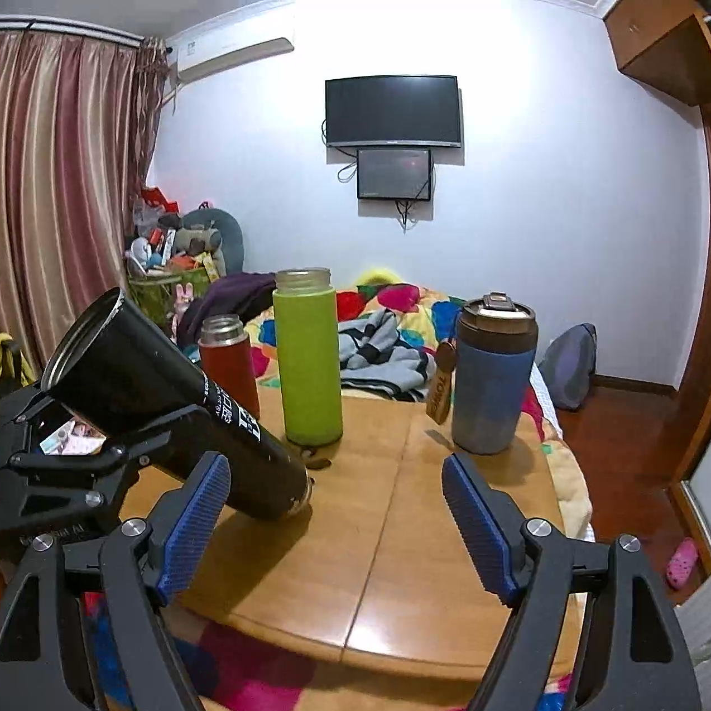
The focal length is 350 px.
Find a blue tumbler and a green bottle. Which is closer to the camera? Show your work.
Blue tumbler: pixel (496, 331), depth ≈ 27.1 cm
Green bottle: pixel (304, 298), depth ≈ 30.6 cm
Compare the depths: 27.1 < 30.6
Closer: blue tumbler
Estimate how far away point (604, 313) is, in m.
1.551
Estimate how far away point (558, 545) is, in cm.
6.1
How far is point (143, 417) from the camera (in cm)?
14.0
